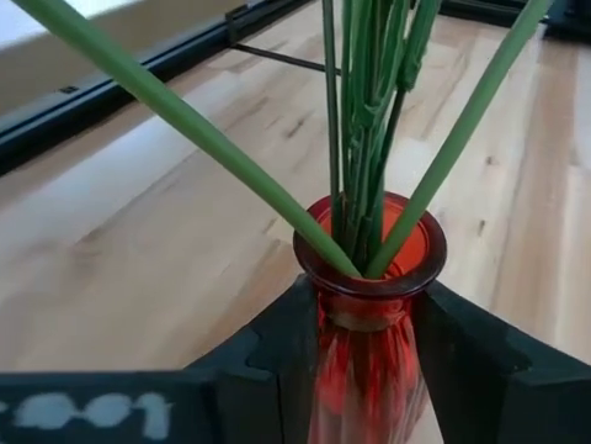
Question: Tell me by how much the point at column 74, row 281 is farther from the camera than the point at column 248, row 421. Use inches.
Answer: The extra depth of the point at column 74, row 281 over the point at column 248, row 421 is 7.3 in.

Question: Let me check the distance from the point at column 286, row 304 to the point at column 248, row 421. Use inches.
Answer: The real-world distance between the point at column 286, row 304 and the point at column 248, row 421 is approximately 1.8 in.

Question: How much larger is the depth of the point at column 28, row 196 than that of the point at column 286, row 304? Use inches.
Answer: Along the optical axis, the point at column 28, row 196 is offset behind the point at column 286, row 304 by 7.5 in.

